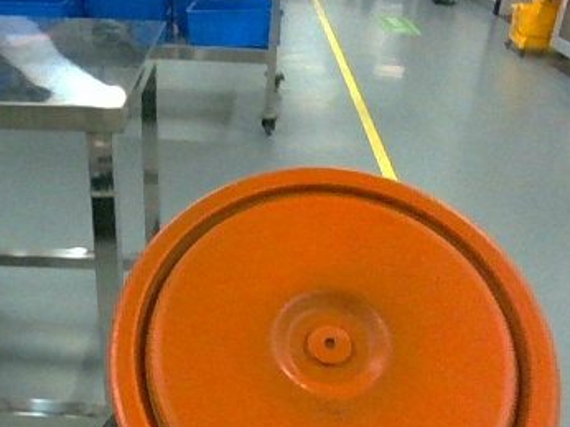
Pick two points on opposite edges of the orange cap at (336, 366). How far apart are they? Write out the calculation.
Actual size ≈ 4.6 cm
Endpoints: (112, 379), (552, 354)
Size in the image = sqrt((552 - 112)^2 + (379 - 354)^2) = 441 px
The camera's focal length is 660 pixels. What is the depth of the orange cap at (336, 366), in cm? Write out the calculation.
Distance = focal length * actual size / size in the image = 660 * 4.6 / 441 = 6.9 cm
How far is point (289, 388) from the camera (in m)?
0.065
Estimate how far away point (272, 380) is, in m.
0.065
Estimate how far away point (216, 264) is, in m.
0.068
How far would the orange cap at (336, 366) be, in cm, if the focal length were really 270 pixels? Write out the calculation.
Distance = focal length * actual size / size in the image = 270 * 4.6 / 441 = 2.8 cm
